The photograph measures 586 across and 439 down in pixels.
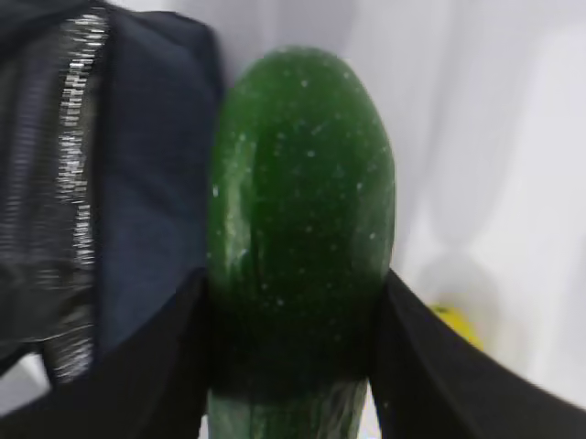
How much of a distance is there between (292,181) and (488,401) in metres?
0.053

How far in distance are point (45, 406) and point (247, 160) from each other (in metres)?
0.055

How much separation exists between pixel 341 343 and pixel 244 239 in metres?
0.035

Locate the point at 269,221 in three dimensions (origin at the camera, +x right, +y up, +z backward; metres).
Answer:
(-0.005, -0.004, -0.096)

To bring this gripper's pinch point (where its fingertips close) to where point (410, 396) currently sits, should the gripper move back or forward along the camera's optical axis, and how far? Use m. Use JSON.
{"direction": "back", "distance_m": 0.029}

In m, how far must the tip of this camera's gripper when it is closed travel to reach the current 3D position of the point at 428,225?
0.141

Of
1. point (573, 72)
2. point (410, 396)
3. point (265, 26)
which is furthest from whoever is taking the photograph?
point (265, 26)

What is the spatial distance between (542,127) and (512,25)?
50mm

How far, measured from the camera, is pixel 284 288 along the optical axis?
9.9 cm

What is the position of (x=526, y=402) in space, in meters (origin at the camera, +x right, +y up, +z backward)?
(0.032, -0.028, -0.063)

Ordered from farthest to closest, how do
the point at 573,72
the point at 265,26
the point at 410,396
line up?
the point at 265,26, the point at 573,72, the point at 410,396

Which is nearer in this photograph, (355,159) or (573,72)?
(355,159)

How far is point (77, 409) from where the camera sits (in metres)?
0.066

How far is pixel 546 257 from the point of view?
8.13 inches

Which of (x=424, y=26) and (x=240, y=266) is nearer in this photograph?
(x=240, y=266)

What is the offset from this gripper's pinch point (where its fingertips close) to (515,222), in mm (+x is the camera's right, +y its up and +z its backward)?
(105, 16, -94)

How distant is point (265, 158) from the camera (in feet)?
0.308

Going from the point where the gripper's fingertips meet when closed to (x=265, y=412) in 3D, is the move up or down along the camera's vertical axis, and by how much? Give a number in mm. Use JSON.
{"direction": "down", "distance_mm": 25}

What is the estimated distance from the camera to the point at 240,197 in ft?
0.315

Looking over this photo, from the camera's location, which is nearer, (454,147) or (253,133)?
(253,133)

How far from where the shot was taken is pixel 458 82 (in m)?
0.226

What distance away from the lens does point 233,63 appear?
0.325m

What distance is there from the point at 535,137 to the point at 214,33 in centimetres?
23.2

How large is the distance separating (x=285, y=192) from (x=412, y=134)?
6.53 inches

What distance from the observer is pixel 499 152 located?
216 millimetres

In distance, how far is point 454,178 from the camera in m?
0.231

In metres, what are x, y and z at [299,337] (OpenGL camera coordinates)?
(0.001, -0.031, -0.103)
